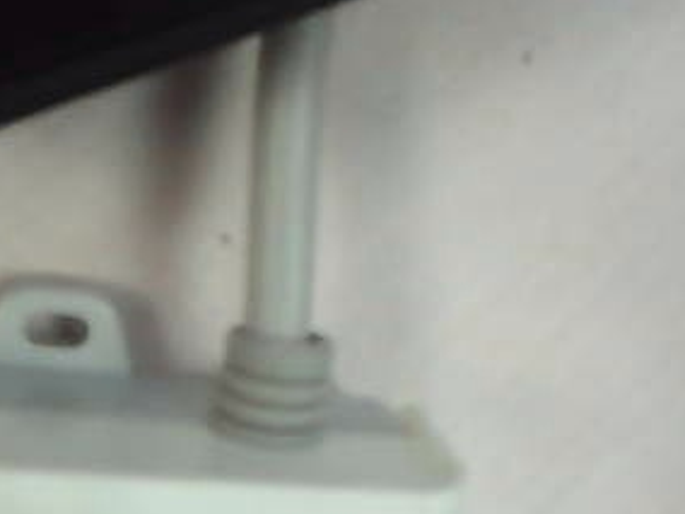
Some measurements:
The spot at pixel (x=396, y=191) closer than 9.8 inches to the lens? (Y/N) Y
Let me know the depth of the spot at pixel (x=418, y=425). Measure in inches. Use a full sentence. The camera is separated from the spot at pixel (x=418, y=425) by 5.2 inches.
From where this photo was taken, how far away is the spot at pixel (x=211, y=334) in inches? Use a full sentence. Relative to the camera, the spot at pixel (x=211, y=334) sits at a depth of 4.9 inches.
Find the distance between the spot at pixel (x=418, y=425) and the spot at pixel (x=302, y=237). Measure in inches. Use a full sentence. distance from the spot at pixel (x=418, y=425) to the spot at pixel (x=302, y=237) is roughly 1.4 inches
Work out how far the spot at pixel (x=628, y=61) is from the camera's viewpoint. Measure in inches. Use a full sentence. The camera is separated from the spot at pixel (x=628, y=61) by 5.1 inches.
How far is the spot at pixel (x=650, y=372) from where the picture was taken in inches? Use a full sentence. The photo places the spot at pixel (x=650, y=372) at a depth of 5.6 inches.
